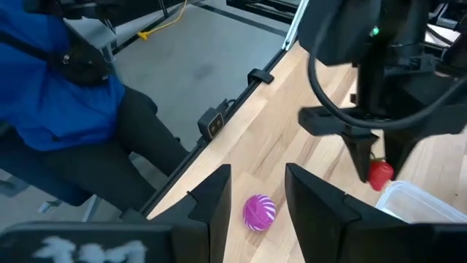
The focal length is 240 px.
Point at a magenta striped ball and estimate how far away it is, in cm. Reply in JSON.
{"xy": [260, 207], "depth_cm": 36.2}
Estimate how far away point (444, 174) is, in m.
0.42
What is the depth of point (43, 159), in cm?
74.9
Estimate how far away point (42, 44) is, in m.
0.62
